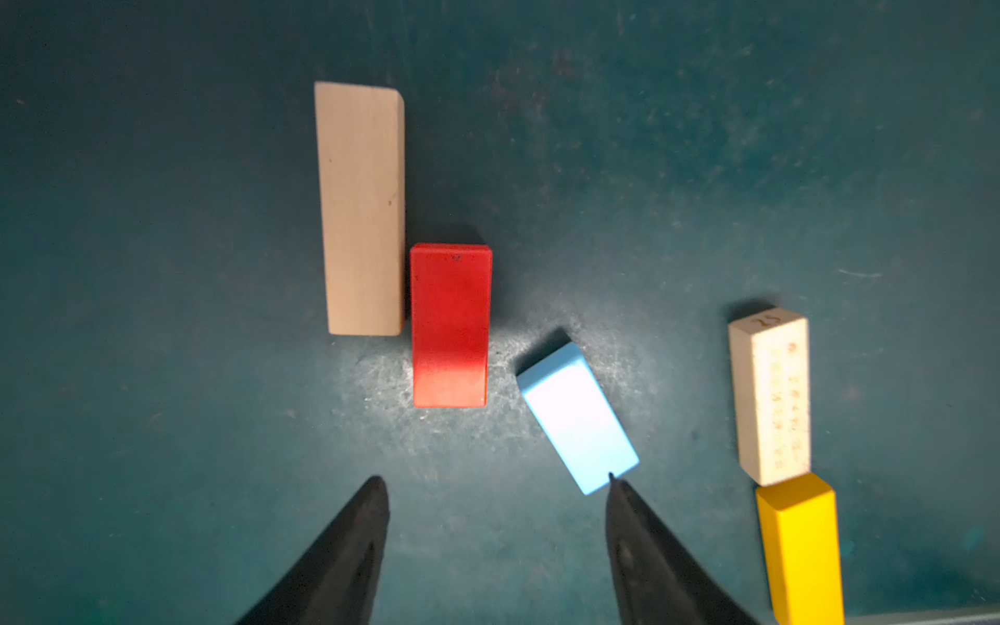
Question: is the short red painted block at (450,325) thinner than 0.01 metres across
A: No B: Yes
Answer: A

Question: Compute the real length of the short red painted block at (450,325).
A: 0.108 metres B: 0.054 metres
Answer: B

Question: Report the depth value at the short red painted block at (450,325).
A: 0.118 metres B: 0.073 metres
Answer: A

